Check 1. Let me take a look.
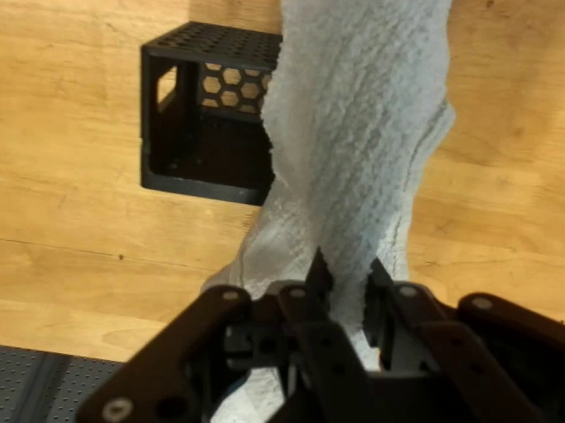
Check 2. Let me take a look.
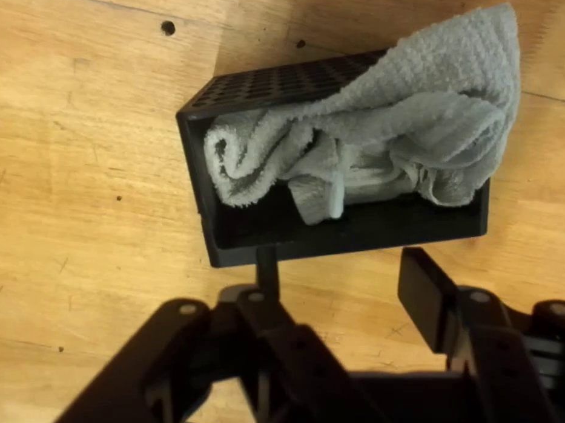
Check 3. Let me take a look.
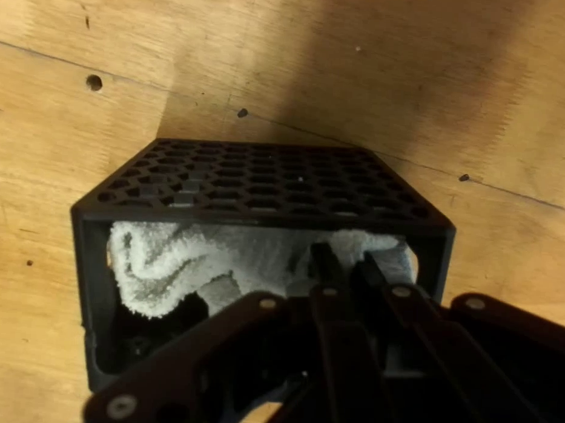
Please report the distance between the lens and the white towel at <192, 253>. 17 cm.
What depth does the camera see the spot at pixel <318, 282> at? 14 cm.
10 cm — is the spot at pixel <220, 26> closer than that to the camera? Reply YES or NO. NO.
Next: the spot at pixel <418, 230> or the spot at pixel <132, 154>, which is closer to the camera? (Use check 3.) The spot at pixel <418, 230>.
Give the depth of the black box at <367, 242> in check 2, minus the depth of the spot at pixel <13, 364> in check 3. -11 cm.
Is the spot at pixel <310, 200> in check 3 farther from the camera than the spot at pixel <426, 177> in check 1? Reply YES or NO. NO.
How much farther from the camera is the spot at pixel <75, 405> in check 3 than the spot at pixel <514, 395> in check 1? 26 cm.
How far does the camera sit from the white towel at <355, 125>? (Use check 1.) 14 cm.
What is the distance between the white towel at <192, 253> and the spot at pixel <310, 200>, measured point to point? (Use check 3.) 5 cm.
